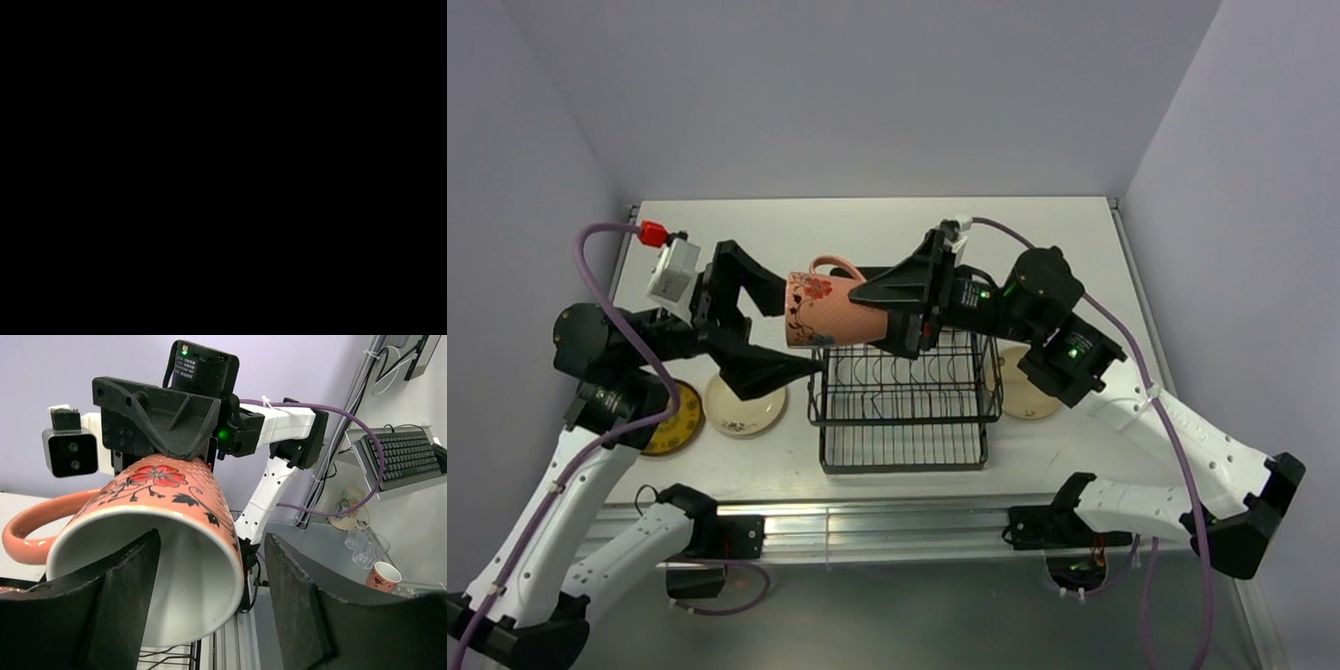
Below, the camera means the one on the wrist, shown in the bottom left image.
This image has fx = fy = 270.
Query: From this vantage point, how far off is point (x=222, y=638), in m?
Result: Point (x=222, y=638) has a depth from the camera of 0.579 metres.
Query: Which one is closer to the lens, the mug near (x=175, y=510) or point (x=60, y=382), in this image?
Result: Of the two, the mug near (x=175, y=510) and point (x=60, y=382), the one nearest the camera is the mug near (x=175, y=510).
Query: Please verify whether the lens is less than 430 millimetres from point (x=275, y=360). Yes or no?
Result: No
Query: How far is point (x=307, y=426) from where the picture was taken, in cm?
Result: Point (x=307, y=426) appears at a camera distance of 50.3 centimetres.
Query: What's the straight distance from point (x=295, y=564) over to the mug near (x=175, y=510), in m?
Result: Going straight from point (x=295, y=564) to the mug near (x=175, y=510) covers 0.046 metres.
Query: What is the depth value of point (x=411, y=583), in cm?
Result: Relative to the camera, point (x=411, y=583) sits at a depth of 81.6 centimetres.
